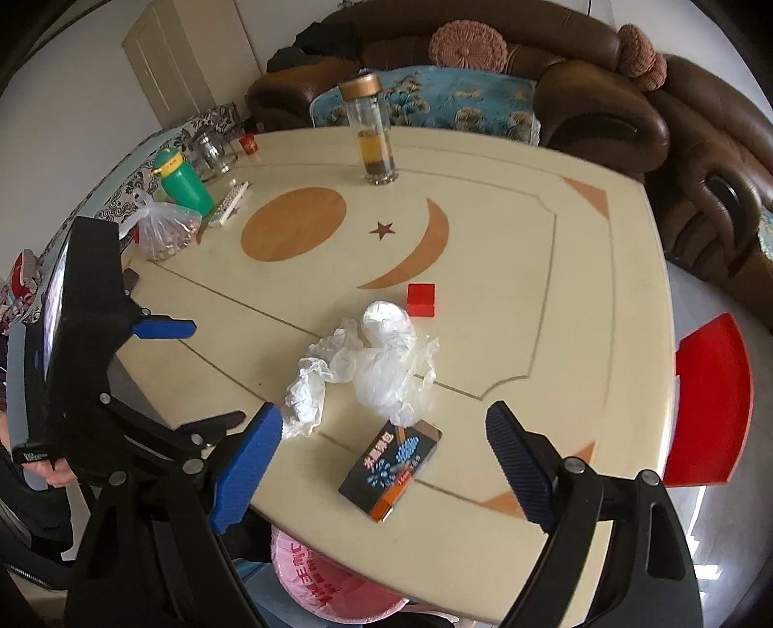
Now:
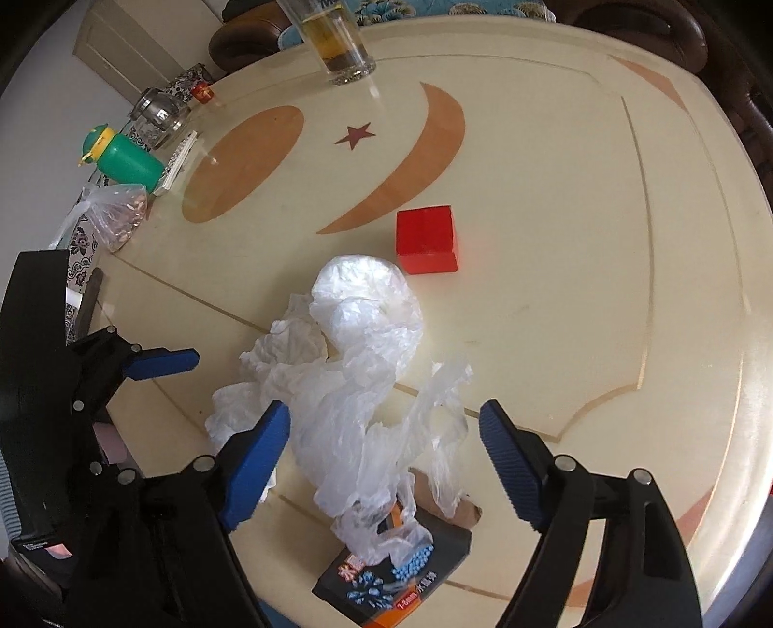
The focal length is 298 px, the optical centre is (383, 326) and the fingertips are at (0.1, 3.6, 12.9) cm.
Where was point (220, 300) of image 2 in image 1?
[286, 316]
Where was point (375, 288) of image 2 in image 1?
[394, 319]
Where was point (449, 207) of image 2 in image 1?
[434, 284]
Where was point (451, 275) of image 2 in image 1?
[431, 318]
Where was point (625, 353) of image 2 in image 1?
[519, 359]
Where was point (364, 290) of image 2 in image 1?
[390, 318]
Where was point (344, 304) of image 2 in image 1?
[383, 321]
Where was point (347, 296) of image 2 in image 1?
[383, 319]
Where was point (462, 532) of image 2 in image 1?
[432, 440]
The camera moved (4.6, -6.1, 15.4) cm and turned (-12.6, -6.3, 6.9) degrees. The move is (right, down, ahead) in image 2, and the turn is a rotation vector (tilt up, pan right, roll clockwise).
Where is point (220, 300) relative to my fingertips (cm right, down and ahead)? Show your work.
In image 1: (286, 316)
Lens distortion: too large to triangulate
Depth ≈ 22.6 cm
Right of the camera ≈ -13.9 cm
Down from the camera ≈ -2.2 cm
From the fingertips = (right, down, depth) - fingertips = (-13.9, -2.2, 22.6) - (0.1, 3.6, 12.9) = (-14.0, -5.8, 9.7) cm
Would the fingertips close on that exact spot? no
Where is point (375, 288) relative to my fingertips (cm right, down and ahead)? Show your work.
In image 1: (394, 319)
Lens distortion: small
With the camera's turn undone = (394, 319) rotated by (12.6, 6.3, -6.9) degrees = (423, 248)
Disparity in x = 423 - 375 = 48 px
Pixels from centre = 423 - 383 = 40 px
Depth = (focal length × move right - pixels from centre × move ahead) / disparity = (298 × 4.6 - 40 × 15.4) / 48 = (1370.8 - 616) / 48 = 754.8 / 48 = 15.7 cm
Right of the camera = (x - centre x) × depth / focal length = (375 - 383) × 15.7 / 298 = -0.4 cm
Down from the camera = (y - centre y) × depth / focal length = (288 - 326) × 15.7 / 298 = -2.0 cm
From the fingertips = (right, down, depth) - fingertips = (-0.4, -2.0, 15.7) - (0.1, 3.6, 12.9) = (-0.5, -5.6, 2.8) cm
Would the fingertips close on that exact spot? no
